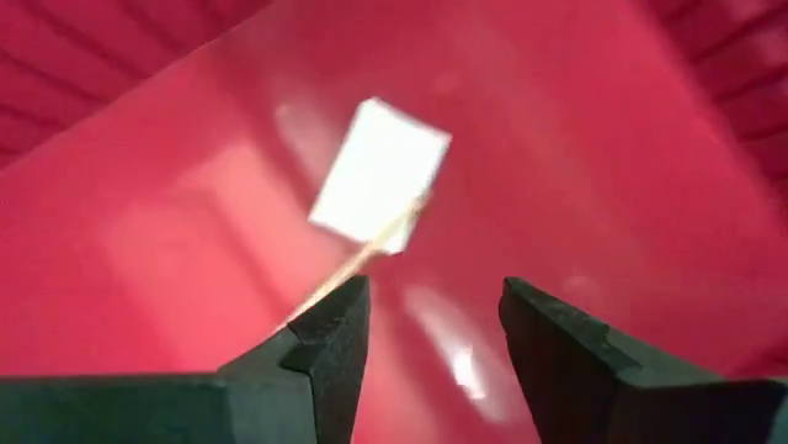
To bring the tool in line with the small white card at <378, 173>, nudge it left.
